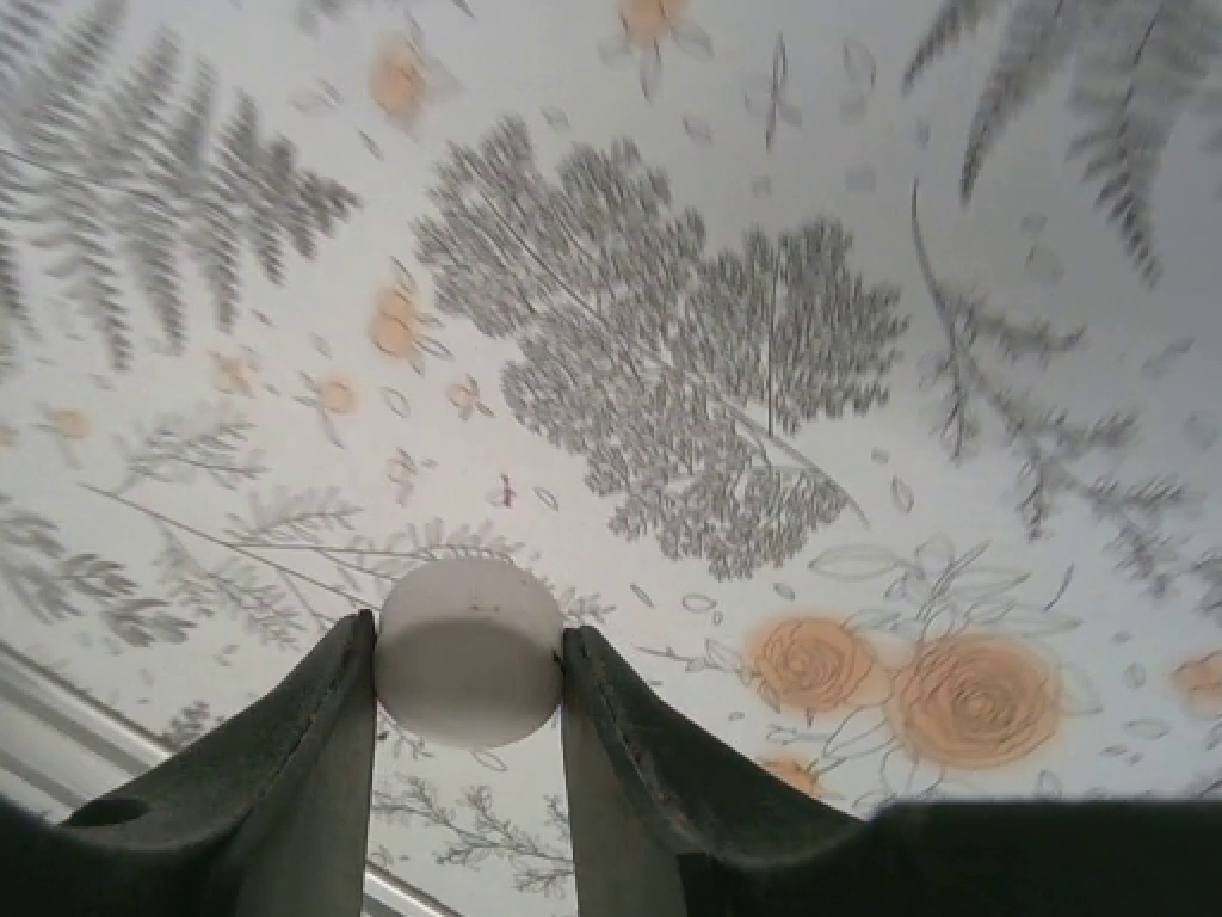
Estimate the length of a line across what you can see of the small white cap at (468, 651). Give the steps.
True size ≈ 3.1 cm
Edges: (468, 559), (468, 748)
Size in the image = 748 - 559 = 189 px
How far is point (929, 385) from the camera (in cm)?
22.0
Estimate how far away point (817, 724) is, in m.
0.254
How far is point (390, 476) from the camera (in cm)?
26.3
